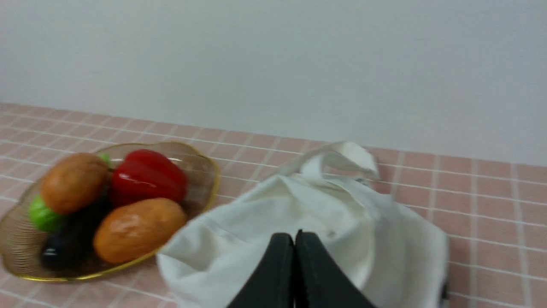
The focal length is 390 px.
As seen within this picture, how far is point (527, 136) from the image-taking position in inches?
18.74

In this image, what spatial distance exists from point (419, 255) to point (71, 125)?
58.5 centimetres

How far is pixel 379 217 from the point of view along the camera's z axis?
0.33m

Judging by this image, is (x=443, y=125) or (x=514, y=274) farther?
(x=443, y=125)

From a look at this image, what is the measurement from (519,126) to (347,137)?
0.21 meters

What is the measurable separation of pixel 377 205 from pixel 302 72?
0.24 m

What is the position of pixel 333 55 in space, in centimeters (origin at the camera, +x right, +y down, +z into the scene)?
(7.7, -13.1, 49.3)

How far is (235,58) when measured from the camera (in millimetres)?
545

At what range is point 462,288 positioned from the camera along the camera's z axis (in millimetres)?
356

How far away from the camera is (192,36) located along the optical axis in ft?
1.78

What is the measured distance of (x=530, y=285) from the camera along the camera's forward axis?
0.35 m

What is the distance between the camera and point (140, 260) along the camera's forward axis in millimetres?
352

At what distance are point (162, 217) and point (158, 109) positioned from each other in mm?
325

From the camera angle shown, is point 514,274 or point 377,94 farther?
point 377,94

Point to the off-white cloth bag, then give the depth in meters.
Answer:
[342,214], 0.361 meters

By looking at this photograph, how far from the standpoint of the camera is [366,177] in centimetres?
48.0

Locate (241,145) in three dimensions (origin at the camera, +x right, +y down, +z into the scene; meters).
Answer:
(-0.046, -0.019, 0.571)

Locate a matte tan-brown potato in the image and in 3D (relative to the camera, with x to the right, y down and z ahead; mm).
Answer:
(73,182), at (-201, 24, 392)

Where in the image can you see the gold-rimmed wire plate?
[213, 179]
